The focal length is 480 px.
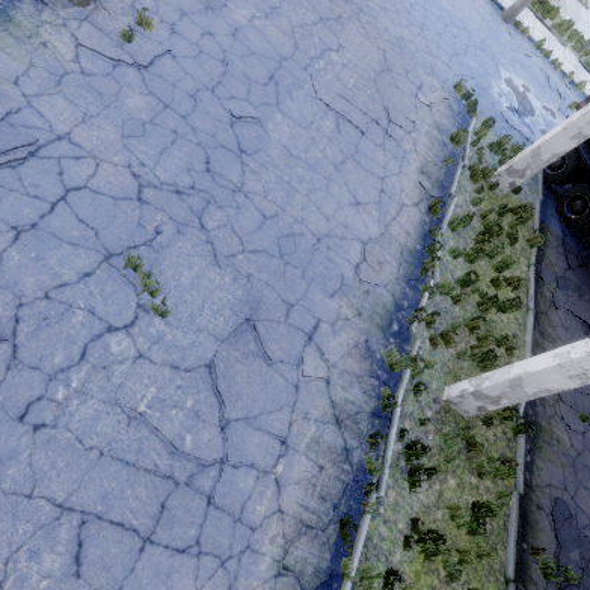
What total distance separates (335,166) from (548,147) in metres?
5.79

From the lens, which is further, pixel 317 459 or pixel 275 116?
pixel 275 116

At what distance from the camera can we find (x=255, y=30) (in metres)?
10.4

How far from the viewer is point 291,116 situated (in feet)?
32.4

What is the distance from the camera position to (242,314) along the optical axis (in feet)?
23.8

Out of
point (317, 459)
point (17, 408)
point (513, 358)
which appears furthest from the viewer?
point (513, 358)

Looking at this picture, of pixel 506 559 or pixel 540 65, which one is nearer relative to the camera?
pixel 506 559

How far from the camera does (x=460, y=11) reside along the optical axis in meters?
17.3

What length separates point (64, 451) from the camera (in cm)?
548

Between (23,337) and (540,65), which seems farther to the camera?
(540,65)

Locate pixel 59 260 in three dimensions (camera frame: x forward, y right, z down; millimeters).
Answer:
(6302, -3018, -450)

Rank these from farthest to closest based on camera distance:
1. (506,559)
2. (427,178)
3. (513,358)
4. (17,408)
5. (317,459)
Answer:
1. (427,178)
2. (513,358)
3. (506,559)
4. (317,459)
5. (17,408)

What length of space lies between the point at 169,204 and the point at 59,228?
65.0 inches

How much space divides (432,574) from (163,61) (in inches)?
377

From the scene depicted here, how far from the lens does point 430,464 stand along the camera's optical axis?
318 inches

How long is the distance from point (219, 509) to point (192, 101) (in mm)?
6677

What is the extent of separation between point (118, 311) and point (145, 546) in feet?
9.31

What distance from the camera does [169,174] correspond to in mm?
7734

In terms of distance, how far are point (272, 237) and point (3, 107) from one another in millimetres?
4239

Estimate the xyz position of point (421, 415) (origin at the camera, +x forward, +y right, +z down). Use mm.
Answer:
(8419, 2230, 2110)

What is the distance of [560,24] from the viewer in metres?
22.9

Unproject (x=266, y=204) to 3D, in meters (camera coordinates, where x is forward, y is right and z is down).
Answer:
(8.54, -0.50, -1.60)

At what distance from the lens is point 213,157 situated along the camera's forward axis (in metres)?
8.34
